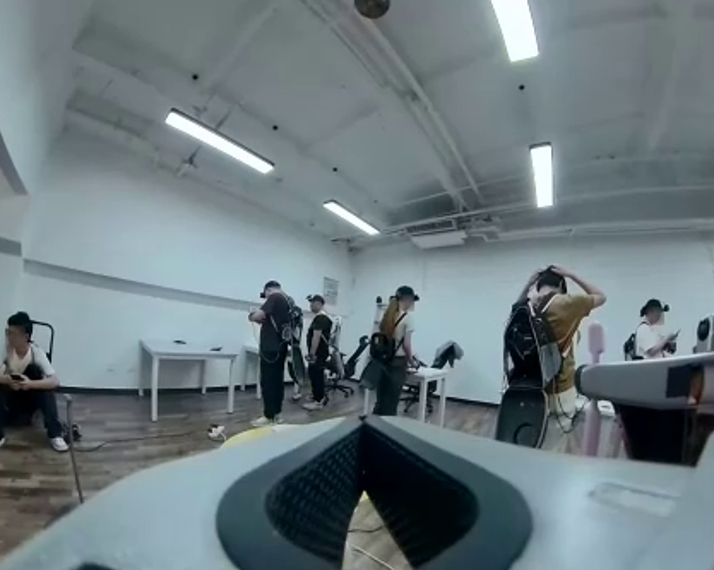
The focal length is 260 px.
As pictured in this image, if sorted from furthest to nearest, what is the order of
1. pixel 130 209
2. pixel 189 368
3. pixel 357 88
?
pixel 189 368, pixel 130 209, pixel 357 88

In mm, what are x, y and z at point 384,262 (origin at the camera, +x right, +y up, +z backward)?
(569, 465, -5343)

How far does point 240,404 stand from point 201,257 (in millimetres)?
2101

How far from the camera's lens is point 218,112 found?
7.696 feet

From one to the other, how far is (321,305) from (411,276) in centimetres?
211.5

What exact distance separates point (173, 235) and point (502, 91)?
4.19 metres

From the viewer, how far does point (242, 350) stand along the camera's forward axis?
12.384 feet

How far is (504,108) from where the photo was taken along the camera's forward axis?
2246 millimetres

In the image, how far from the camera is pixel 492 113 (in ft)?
7.71

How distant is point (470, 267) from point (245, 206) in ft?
12.81

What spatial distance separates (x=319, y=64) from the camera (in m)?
1.93

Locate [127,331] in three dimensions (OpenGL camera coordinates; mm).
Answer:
(-2830, -547, -2530)

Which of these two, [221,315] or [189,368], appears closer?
[189,368]

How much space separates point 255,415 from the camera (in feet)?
8.95

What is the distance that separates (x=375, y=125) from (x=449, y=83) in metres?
0.93

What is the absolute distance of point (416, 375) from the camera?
2438mm

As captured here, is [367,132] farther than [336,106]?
Yes

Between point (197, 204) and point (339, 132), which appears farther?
point (197, 204)

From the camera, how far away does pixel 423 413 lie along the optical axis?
235.8 cm

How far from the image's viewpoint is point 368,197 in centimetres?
416.4

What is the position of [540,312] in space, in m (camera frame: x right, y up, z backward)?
(0.985, -0.140, -1.225)

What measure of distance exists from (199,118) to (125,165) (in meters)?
1.19

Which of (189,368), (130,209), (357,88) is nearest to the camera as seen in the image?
(357,88)
